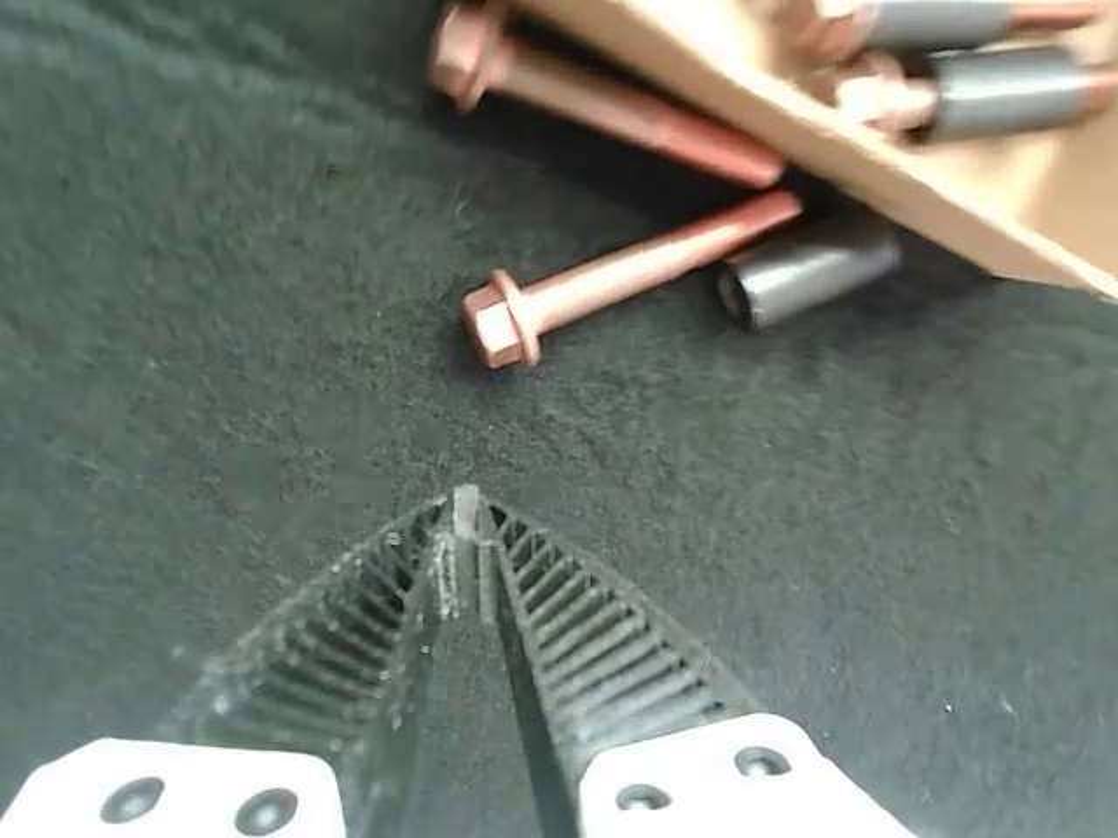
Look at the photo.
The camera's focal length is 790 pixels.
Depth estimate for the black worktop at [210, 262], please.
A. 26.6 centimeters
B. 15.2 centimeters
B.
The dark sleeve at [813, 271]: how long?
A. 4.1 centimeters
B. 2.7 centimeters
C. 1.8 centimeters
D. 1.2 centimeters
A.
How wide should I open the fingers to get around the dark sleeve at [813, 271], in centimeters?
1.8 centimeters.
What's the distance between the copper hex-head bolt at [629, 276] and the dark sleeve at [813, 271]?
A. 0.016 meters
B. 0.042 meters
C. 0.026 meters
B.
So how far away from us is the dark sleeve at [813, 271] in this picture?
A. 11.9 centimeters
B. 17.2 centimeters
B.
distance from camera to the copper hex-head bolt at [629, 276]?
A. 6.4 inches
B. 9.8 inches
A.
